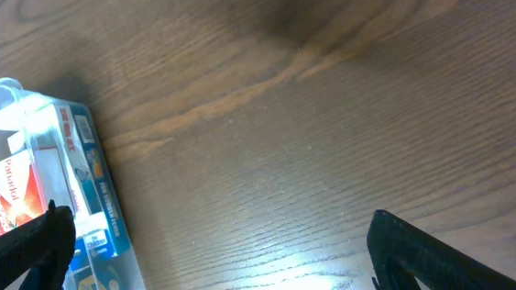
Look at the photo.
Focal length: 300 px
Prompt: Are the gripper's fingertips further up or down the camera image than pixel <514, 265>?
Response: In the camera image, the gripper's fingertips appear further up.

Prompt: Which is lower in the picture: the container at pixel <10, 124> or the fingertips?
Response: In the picture, the fingertips appear lower than the container at pixel <10, 124>.

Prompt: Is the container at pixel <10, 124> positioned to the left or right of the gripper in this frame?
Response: Going by the photo, left.

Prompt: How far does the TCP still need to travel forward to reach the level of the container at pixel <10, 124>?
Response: Estimated 0.223 meters.

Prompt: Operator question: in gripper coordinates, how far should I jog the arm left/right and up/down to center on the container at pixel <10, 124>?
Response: It's 0.235 meters left and 0.065 meters down in the gripper's frame.

